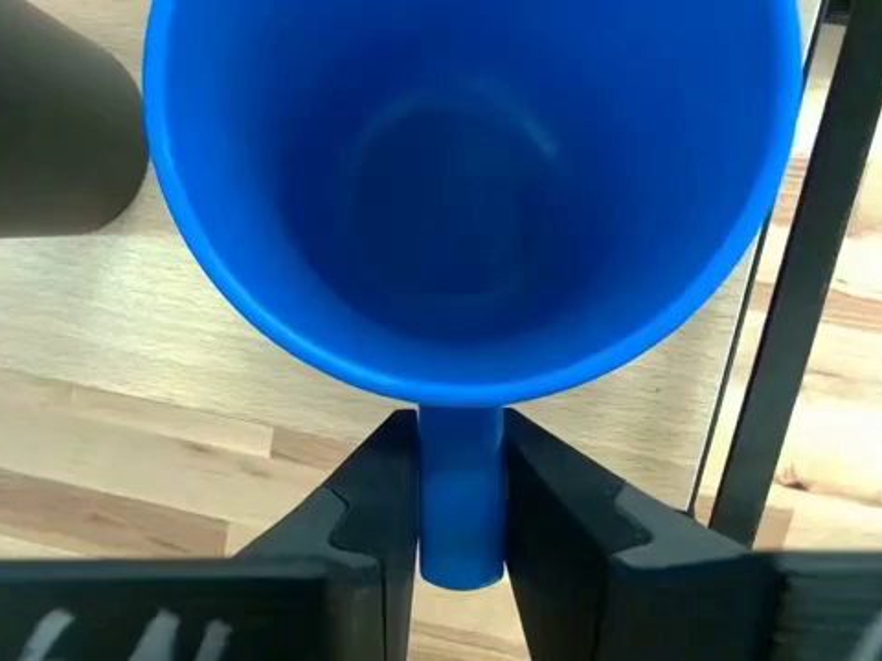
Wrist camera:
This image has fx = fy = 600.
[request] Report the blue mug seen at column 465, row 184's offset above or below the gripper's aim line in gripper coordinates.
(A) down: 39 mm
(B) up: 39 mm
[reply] B
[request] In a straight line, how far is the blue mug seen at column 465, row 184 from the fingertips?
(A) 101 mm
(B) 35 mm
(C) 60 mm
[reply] C
